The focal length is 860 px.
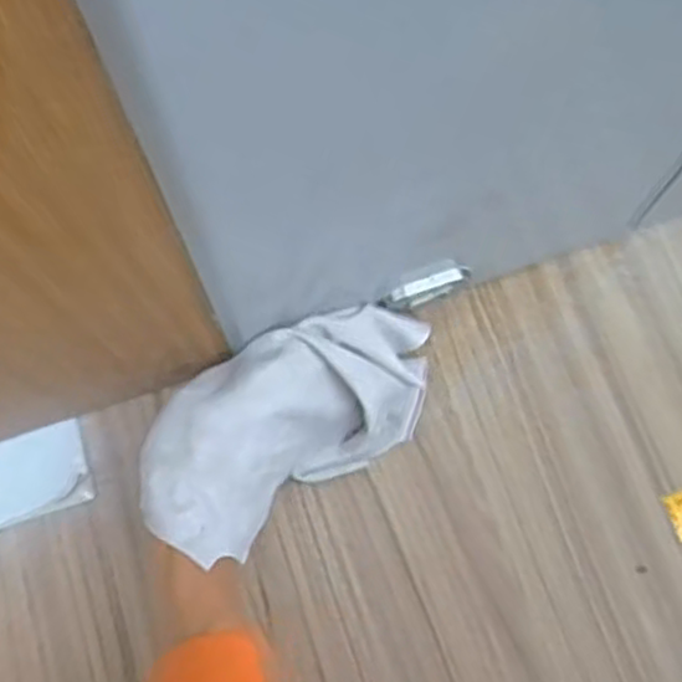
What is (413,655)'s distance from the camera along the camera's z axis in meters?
0.56

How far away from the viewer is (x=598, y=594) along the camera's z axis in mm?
570

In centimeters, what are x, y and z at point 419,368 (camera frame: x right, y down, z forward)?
(5.3, 1.8, 58.8)

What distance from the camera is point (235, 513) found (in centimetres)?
50.5

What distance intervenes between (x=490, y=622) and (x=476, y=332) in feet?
0.64

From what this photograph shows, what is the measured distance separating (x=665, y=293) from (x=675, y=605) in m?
0.21

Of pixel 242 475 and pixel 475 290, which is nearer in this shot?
pixel 242 475

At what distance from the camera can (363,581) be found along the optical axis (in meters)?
0.57

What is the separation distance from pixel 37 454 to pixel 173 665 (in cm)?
21.3

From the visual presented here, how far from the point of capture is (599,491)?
591 mm

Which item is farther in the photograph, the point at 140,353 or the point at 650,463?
the point at 650,463

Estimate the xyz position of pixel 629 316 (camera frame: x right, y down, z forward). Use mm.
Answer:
(206, -18, 623)

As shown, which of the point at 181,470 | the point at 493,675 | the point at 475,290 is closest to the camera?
the point at 181,470

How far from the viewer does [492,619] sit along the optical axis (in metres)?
0.56

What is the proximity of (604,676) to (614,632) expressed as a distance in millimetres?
27

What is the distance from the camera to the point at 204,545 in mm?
480

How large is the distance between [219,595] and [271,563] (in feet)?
0.37

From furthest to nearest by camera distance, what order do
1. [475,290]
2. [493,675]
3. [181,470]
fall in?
[475,290] → [493,675] → [181,470]

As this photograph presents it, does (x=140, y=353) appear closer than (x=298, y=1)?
Yes

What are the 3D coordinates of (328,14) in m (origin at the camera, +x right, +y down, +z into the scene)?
(-0.009, -0.231, 0.604)

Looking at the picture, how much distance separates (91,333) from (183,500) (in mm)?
108

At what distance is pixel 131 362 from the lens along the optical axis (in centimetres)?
52.1

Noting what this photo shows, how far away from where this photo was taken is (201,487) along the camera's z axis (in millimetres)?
493
